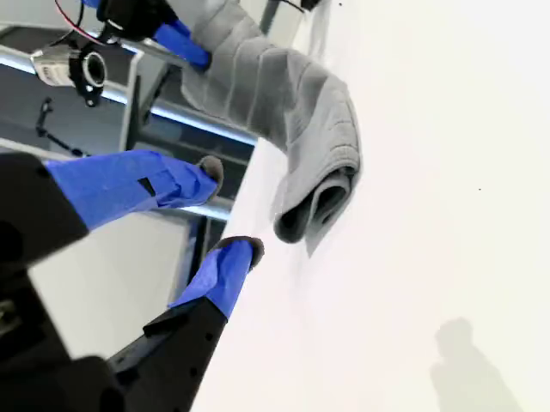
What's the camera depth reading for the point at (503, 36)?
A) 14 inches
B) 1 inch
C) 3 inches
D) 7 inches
D

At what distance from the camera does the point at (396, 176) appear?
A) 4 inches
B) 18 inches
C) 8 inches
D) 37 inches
C

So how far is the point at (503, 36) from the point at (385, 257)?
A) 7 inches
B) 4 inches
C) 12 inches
B

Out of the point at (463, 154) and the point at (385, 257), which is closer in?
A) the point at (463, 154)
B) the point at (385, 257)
A

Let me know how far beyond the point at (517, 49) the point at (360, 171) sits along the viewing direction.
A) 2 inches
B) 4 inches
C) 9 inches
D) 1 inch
B

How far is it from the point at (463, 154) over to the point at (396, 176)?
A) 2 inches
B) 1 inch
A

